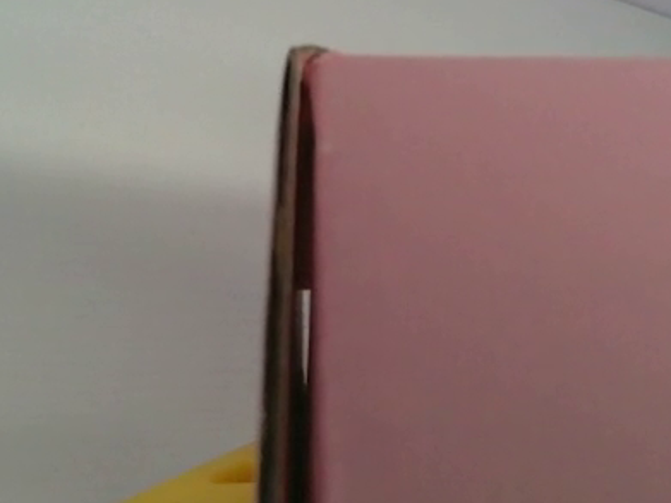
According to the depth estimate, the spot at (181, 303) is 264 mm from the camera.
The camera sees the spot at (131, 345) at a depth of 245 mm.
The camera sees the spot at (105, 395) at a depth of 230 mm.
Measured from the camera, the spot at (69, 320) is 239 mm away.
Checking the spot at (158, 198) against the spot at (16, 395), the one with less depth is the spot at (16, 395).
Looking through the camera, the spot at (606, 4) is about 648 mm away.
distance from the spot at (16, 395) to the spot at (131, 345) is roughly 43 mm
